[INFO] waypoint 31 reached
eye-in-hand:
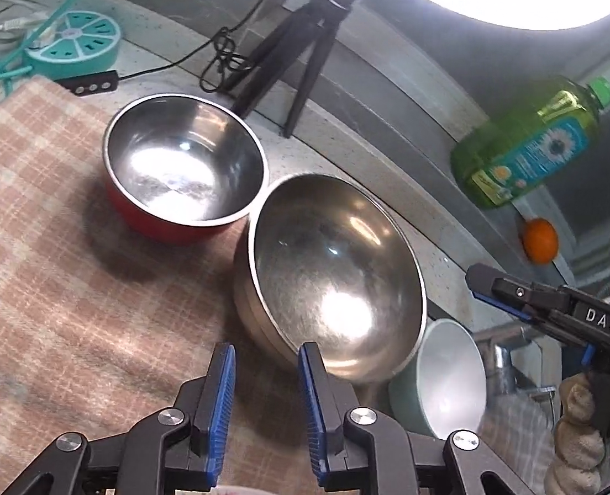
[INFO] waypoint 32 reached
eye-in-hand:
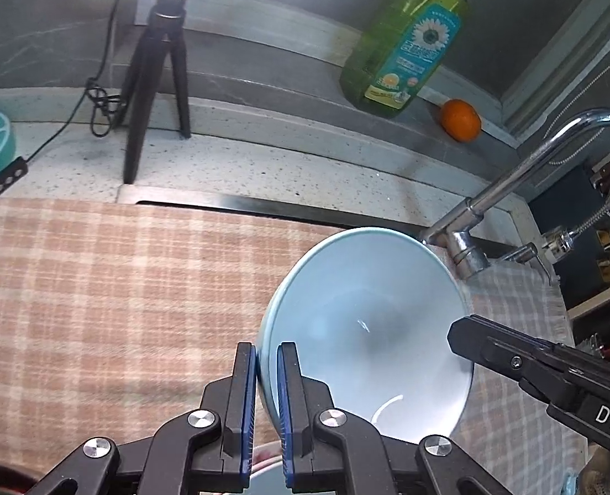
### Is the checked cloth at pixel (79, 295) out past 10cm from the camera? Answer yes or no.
yes

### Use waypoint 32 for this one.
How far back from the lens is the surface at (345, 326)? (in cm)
15.8cm

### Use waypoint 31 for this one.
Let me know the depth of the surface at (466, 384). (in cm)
27.5cm

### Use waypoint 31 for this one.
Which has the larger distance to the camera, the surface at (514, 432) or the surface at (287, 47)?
the surface at (514, 432)

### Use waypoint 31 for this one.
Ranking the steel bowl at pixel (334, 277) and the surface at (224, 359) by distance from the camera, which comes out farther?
the steel bowl at pixel (334, 277)

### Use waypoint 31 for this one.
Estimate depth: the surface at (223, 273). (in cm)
24.1cm

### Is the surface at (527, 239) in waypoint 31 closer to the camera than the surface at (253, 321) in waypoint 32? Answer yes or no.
no

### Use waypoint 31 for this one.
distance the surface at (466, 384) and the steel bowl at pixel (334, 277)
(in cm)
17.0cm

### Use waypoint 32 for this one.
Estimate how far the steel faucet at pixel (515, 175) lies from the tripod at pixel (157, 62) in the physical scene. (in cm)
38.4cm

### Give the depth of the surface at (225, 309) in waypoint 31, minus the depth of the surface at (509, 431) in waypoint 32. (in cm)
-11.5cm

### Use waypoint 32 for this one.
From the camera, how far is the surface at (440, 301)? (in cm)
16.2cm

